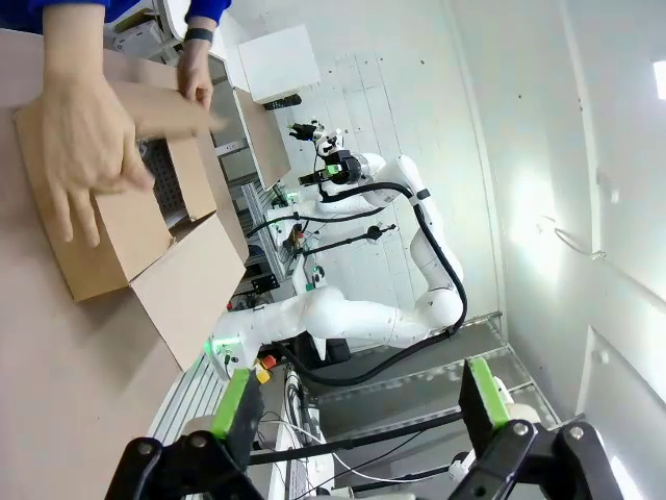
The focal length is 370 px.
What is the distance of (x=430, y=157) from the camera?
333.9 cm

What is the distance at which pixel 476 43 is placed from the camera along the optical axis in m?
2.657

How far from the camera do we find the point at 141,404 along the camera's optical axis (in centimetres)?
46.2

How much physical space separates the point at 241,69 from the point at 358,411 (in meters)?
3.287

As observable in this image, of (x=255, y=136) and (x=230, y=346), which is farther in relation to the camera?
(x=255, y=136)

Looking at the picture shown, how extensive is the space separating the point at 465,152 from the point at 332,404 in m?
2.915

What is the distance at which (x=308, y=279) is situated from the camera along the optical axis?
2.384m

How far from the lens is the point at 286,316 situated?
1011 mm

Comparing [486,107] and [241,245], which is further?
[486,107]

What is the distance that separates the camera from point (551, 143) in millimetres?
2211

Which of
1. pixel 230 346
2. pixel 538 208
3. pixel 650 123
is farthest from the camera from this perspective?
pixel 538 208

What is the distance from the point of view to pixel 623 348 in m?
1.893

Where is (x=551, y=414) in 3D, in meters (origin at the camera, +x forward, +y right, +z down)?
(3.010, 1.992, 1.372)

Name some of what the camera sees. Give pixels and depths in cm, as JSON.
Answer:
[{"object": "box", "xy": [125, 234], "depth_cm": 38.1}]

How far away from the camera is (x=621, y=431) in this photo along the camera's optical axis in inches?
77.80

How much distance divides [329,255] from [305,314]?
101.57 inches

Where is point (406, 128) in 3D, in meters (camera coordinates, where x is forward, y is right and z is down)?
(3.231, 0.596, -1.277)

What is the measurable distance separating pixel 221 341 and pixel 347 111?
2.717m
